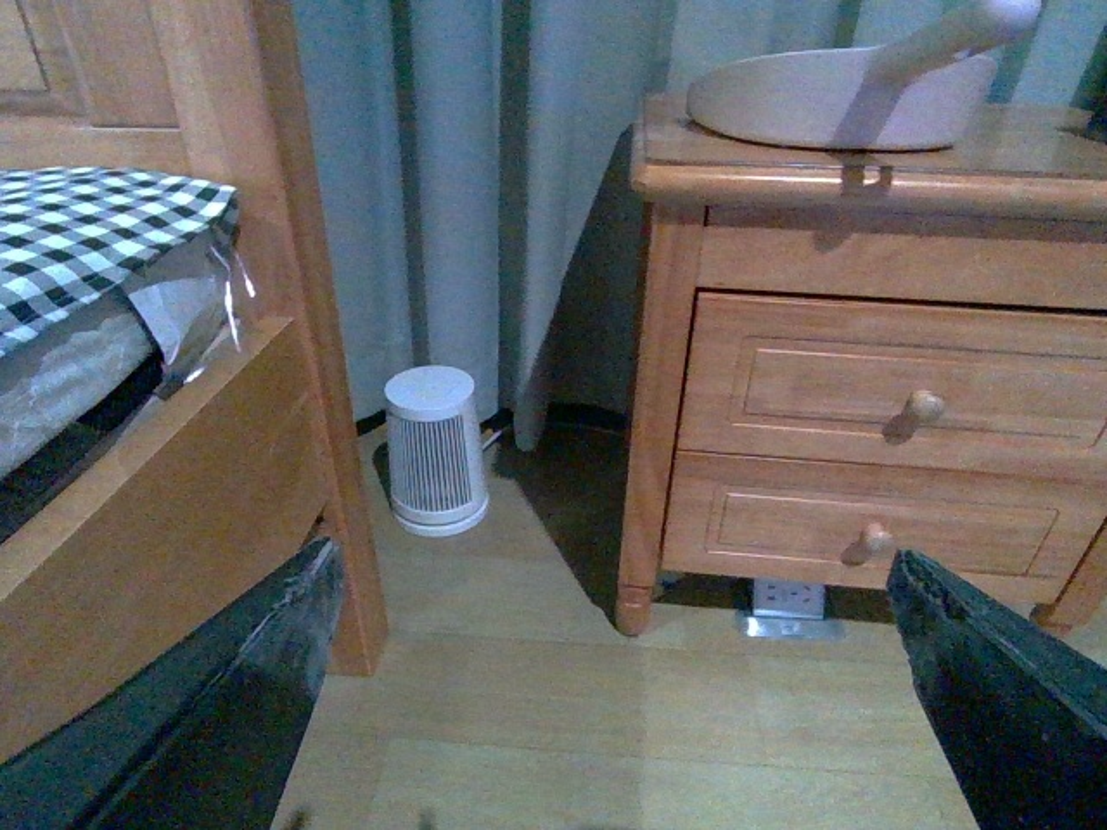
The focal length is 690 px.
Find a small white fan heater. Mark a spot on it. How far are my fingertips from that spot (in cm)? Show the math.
Where the fingertips would meet: pixel (613, 570), depth ≈ 10.2 cm
Small white fan heater: pixel (435, 452), depth ≈ 84.5 cm
Forward = object depth − fingertip depth = 84.5 − 10.2 = 74.3 cm
Right of the fingertips ≈ -15.3 cm
Down from the fingertips ≈ 1.2 cm
Distance = √(forward² + right² + down²) = √(74.3² + (-15.3)² + 1.2²) = 75.9 cm
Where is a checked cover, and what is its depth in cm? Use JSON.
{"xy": [95, 227], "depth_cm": 34.5}
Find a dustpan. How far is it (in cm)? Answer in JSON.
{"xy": [832, 95], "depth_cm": 48.6}
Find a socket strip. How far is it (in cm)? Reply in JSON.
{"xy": [789, 602], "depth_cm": 78.3}
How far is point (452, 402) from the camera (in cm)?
83.4
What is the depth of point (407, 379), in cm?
88.3
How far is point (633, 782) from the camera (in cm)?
62.9
